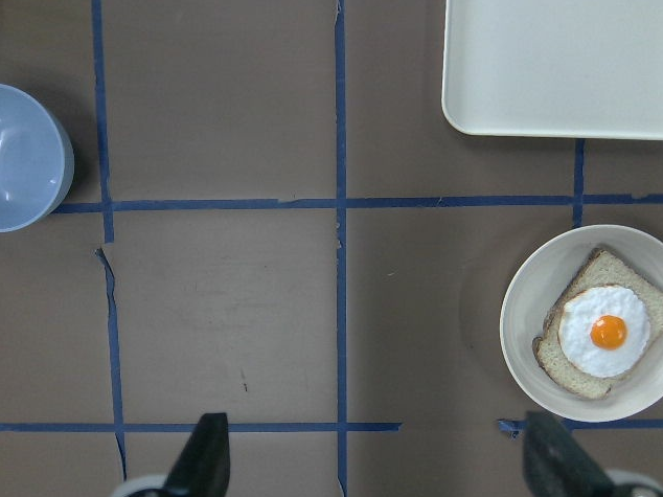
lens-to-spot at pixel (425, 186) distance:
49.1 centimeters
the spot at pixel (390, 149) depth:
48.8 centimeters
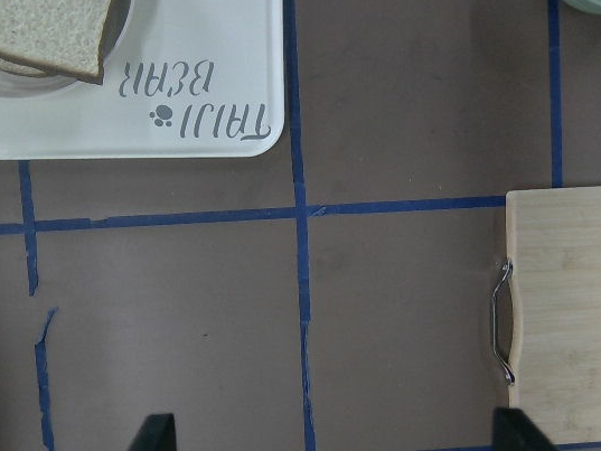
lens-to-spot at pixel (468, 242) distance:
48.1 centimeters
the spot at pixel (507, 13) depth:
47.2 centimeters
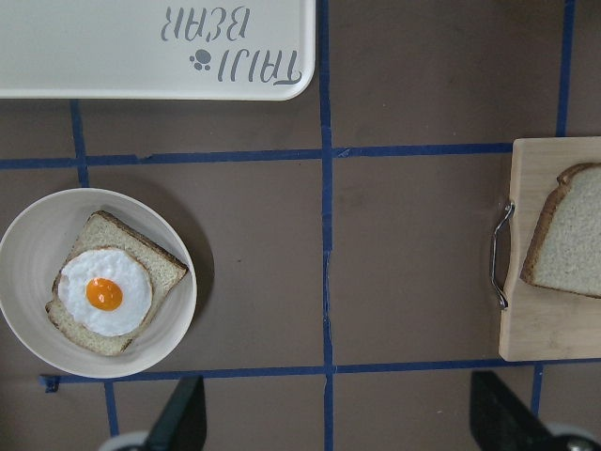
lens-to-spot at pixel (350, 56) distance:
42.1 centimeters
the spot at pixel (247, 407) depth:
49.0 centimeters
